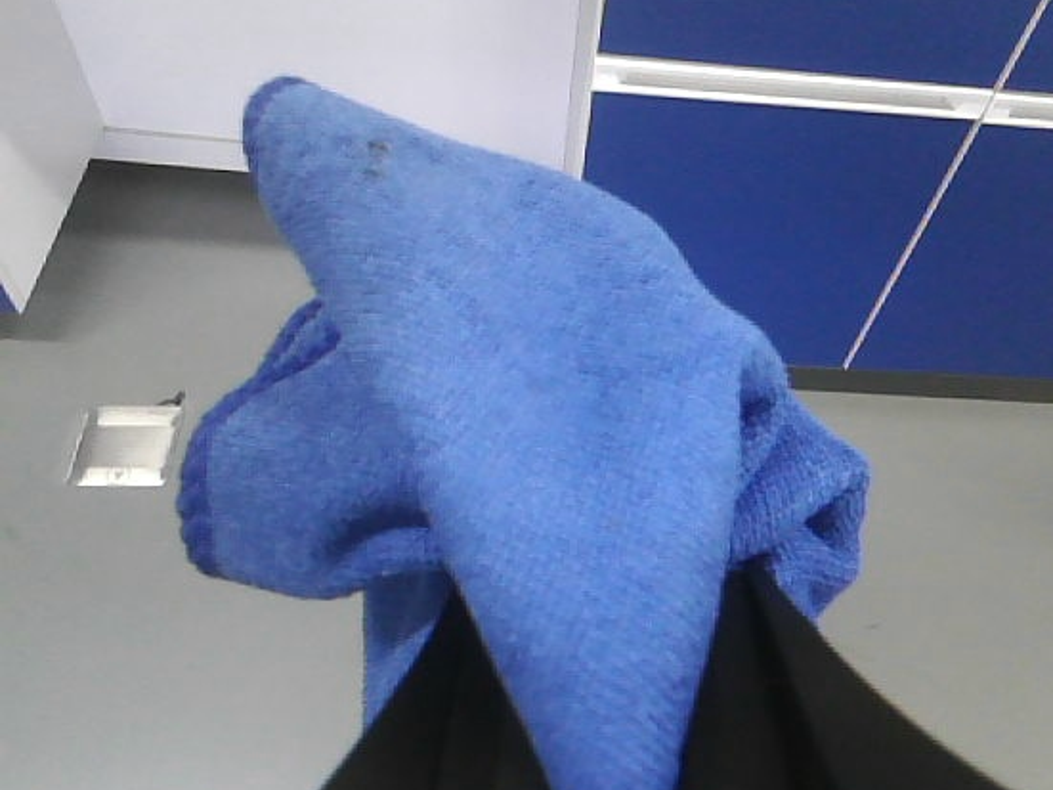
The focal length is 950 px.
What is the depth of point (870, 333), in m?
1.277
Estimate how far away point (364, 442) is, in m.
0.118
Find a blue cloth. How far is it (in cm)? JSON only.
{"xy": [516, 412], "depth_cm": 10.4}
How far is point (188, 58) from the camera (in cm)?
133.6
